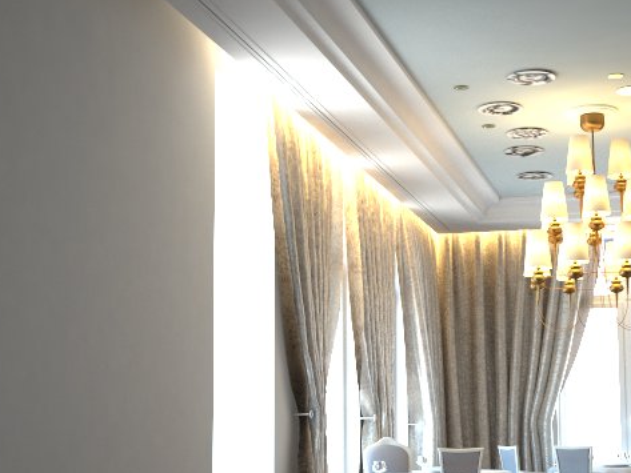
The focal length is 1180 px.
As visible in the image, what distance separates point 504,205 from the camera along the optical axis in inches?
609

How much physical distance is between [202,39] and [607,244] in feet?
15.5

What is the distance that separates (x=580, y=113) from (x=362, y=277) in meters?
3.00

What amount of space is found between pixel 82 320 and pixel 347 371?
246 inches

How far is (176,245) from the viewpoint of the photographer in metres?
8.39

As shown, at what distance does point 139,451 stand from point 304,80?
342 cm

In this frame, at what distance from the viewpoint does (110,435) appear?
23.8 feet

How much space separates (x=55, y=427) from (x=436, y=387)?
9523 millimetres

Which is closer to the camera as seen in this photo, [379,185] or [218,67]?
[218,67]

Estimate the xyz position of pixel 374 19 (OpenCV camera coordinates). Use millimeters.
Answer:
(444, -1616, 8922)

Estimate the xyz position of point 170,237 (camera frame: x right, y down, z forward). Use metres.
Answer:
(-0.99, 0.01, 8.29)

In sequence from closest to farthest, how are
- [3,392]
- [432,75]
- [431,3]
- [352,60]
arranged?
1. [3,392]
2. [431,3]
3. [352,60]
4. [432,75]

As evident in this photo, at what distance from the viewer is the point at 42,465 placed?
21.3ft

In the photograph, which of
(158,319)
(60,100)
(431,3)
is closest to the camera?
(60,100)

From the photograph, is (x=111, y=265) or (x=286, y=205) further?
(x=286, y=205)

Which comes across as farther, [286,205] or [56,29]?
[286,205]

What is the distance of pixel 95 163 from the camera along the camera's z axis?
7308mm

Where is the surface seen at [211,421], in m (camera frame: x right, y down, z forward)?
(-0.77, 1.37, 8.81)

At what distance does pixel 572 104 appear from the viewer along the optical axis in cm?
1106

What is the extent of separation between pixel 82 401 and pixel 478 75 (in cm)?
487

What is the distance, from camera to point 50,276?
6707 mm

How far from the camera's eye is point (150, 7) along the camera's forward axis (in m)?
8.21

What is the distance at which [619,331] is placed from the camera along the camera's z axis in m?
16.0
